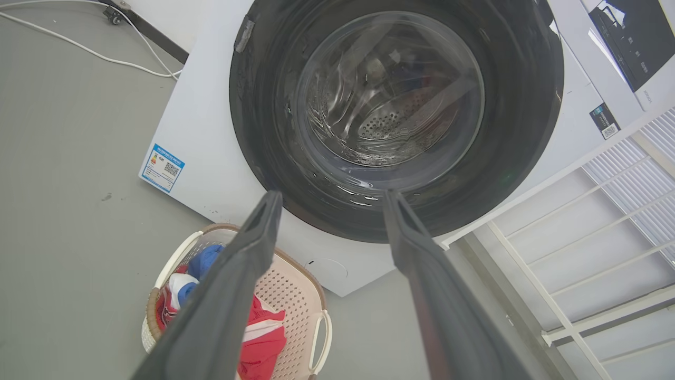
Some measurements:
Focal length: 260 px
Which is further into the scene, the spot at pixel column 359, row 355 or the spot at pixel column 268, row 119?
the spot at pixel column 359, row 355
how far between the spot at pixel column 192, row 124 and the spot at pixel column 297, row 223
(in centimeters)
approximately 29.2cm
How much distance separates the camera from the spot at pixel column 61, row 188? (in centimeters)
approximately 48.3cm
